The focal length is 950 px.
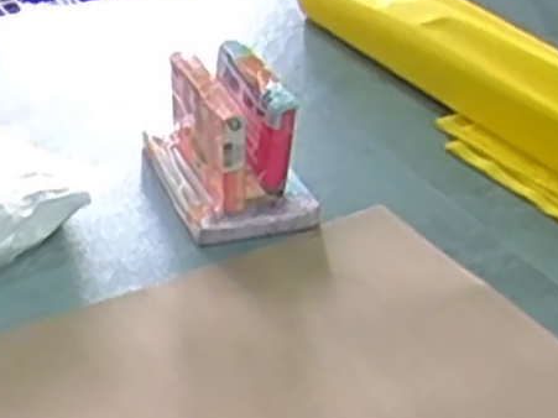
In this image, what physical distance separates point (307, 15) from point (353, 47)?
0.296ft

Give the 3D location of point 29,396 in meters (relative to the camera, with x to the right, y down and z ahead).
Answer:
(-0.179, 0.134, 0.660)

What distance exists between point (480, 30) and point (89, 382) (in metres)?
0.630

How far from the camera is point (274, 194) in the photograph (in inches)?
34.36

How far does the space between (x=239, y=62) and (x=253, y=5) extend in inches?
16.53

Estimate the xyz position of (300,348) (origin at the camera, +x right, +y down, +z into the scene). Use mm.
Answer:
(15, 107, 732)

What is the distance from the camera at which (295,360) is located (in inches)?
28.52

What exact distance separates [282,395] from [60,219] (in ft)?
0.863

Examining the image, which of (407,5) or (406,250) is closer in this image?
(406,250)

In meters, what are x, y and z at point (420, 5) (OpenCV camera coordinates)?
(0.162, -0.237, 1.148)

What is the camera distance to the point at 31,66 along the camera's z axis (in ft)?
3.799

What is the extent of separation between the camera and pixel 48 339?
707 mm

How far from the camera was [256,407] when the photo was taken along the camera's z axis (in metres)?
0.682

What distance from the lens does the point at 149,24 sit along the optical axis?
1.209m

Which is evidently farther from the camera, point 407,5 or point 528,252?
point 407,5

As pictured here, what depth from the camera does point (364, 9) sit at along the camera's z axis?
117.6 cm

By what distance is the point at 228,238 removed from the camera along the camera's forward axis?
842 millimetres

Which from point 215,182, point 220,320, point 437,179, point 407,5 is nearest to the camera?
point 220,320

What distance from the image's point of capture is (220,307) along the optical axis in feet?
2.462

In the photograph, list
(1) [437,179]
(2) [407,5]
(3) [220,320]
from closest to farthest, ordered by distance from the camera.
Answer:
1. (3) [220,320]
2. (1) [437,179]
3. (2) [407,5]

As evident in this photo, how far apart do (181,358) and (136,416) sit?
6.2 centimetres

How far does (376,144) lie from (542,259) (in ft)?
0.755

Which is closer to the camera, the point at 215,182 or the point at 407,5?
the point at 215,182
